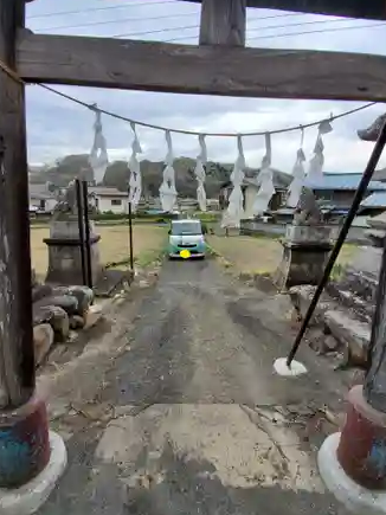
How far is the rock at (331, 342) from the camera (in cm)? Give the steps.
Edge pixels: (330, 335), (330, 351)
Real size ~ 23.5 cm
Apparent size = 351 - 335 = 16 px
Focal length ~ 340 px
Depth = focal length * real size / apparent size = 340 * 23.5 / 16 = 499.4 cm
